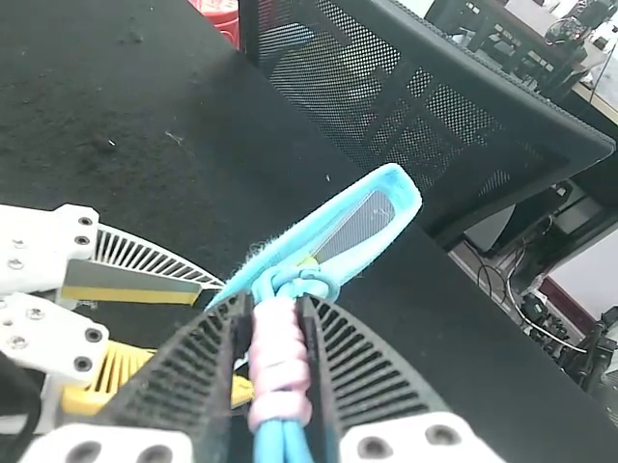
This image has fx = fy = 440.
Estimate how far the surface at [417, 118] lies from the surface at [478, 160] in the physical scene. -> 8.5 cm
I'd like the distance from the camera to the surface at [478, 160]. -> 50.2 cm
Tell me how far into the scene the surface at [90, 231] sits, measured from the camera. -> 17.5 cm
Please identify which of the surface at [215, 113] and the surface at [95, 147] is nearest the camera. -> the surface at [95, 147]
